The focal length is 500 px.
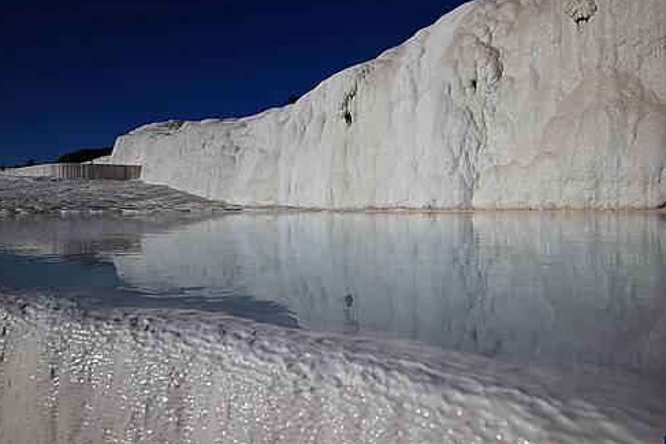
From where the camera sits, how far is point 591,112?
26.5 feet

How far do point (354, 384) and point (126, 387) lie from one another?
2.18 ft

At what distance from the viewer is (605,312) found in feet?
5.31

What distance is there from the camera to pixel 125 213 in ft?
34.5

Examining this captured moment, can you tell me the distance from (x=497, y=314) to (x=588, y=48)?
839 centimetres

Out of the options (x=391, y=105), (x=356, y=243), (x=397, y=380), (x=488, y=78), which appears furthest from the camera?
(x=391, y=105)

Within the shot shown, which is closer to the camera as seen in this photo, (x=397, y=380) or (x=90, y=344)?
(x=397, y=380)

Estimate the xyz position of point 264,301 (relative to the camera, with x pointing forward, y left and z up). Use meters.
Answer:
(1.88, 0.26, -0.30)

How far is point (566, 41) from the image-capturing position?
28.6 feet

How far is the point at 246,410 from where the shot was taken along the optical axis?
3.89ft

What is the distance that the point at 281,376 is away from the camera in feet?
3.91

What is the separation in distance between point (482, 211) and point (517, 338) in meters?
8.17

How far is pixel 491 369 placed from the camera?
3.66ft

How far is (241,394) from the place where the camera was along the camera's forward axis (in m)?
1.21

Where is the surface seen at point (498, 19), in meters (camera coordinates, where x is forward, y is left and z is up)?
(9.84, -3.25, 3.99)

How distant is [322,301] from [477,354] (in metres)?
0.76

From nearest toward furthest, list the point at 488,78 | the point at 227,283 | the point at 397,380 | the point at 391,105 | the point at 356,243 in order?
1. the point at 397,380
2. the point at 227,283
3. the point at 356,243
4. the point at 488,78
5. the point at 391,105

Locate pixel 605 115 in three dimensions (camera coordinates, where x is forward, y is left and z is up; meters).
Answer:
(7.89, -4.24, 1.67)

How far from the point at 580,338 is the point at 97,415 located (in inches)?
52.5

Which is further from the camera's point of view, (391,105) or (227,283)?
(391,105)

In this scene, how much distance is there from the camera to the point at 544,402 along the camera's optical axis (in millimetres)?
956

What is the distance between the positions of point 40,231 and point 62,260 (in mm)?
2944

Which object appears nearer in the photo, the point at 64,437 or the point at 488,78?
the point at 64,437
